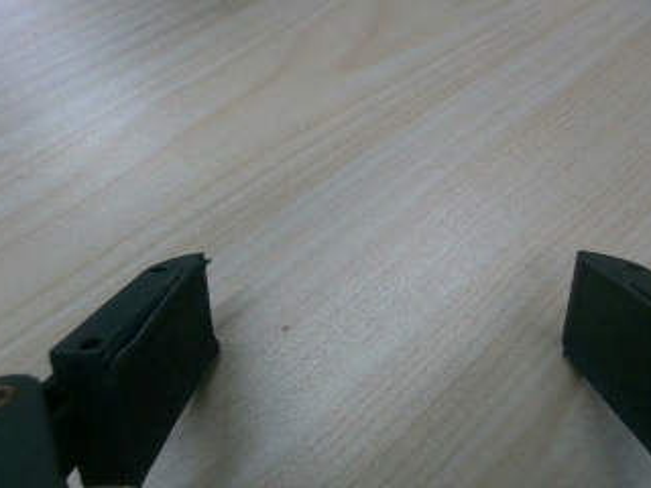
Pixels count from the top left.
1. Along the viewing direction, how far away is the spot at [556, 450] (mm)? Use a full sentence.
The depth of the spot at [556, 450] is 91 millimeters.
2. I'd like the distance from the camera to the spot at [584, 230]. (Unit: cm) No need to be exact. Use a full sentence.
The distance from the camera to the spot at [584, 230] is 12 centimeters.
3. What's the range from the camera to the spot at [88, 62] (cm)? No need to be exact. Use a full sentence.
The spot at [88, 62] lies at roughly 15 centimeters from the camera.
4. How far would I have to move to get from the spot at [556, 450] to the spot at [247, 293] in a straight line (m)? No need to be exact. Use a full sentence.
Going straight from the spot at [556, 450] to the spot at [247, 293] covers 0.08 meters.
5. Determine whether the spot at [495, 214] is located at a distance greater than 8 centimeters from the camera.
yes
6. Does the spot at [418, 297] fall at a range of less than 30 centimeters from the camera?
yes
